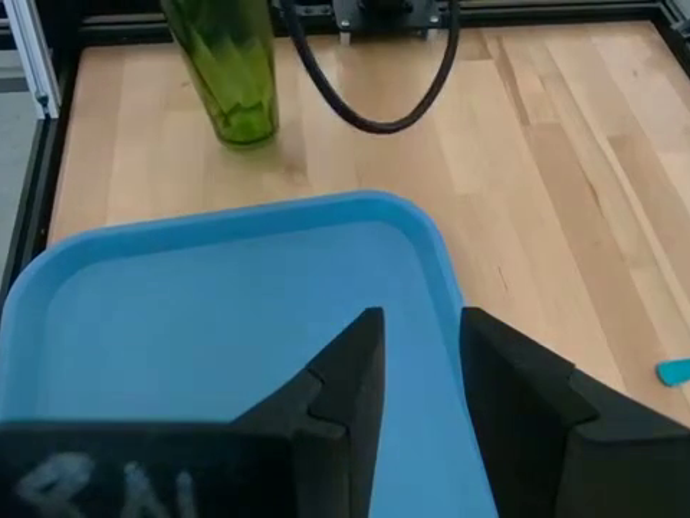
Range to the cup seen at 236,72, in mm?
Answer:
413 mm
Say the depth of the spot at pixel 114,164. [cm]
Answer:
47.1 cm
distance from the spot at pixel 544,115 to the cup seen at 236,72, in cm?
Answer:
33.4 cm
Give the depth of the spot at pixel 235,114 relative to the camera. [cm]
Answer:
44.8 cm
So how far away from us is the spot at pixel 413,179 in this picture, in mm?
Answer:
468 mm
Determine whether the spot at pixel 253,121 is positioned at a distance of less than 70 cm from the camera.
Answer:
yes
